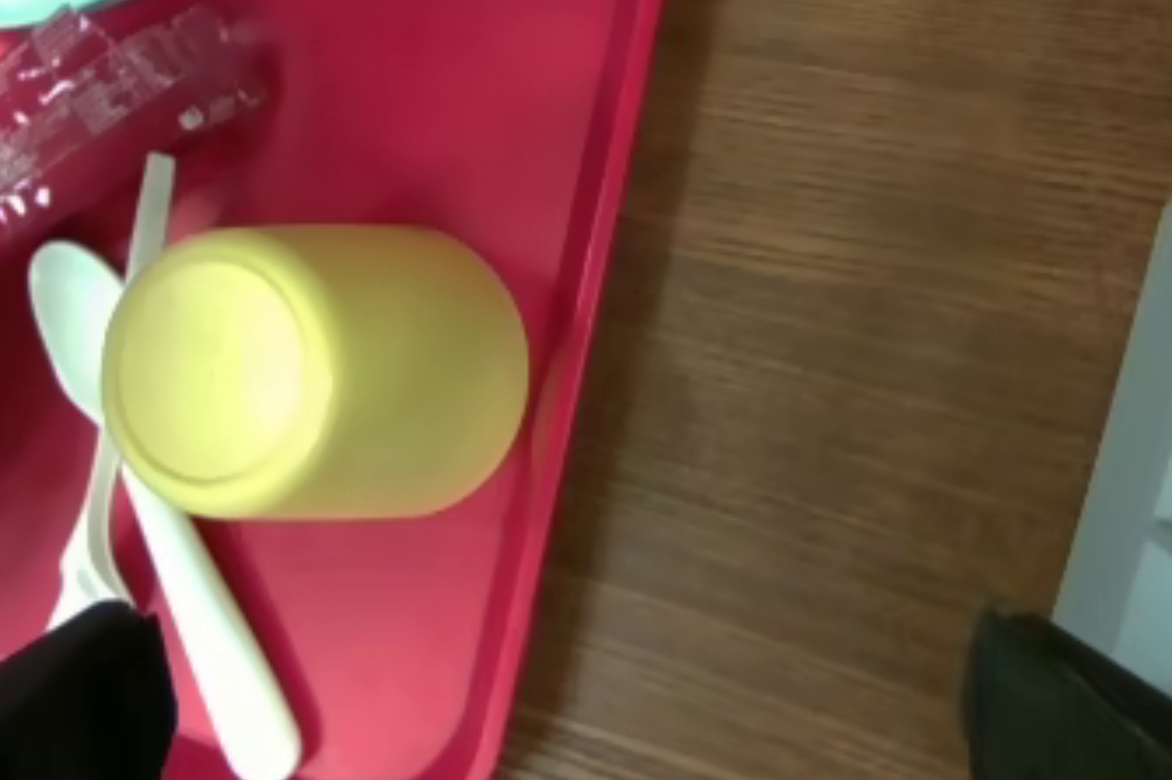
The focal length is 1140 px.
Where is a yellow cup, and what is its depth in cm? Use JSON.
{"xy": [316, 355], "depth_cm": 21.3}
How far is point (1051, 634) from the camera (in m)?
0.08
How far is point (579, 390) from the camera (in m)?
0.28
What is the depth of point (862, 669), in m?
0.26
